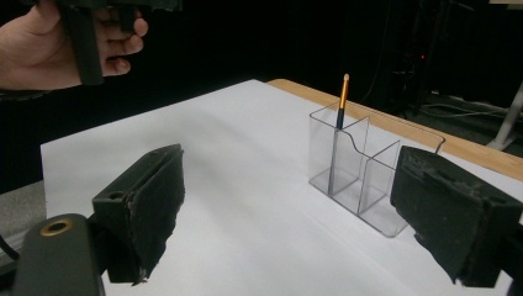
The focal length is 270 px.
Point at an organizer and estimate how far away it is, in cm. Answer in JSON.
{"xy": [353, 151], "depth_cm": 27.5}
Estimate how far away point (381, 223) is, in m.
0.285
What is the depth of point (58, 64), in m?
0.294
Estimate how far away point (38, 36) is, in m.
0.260
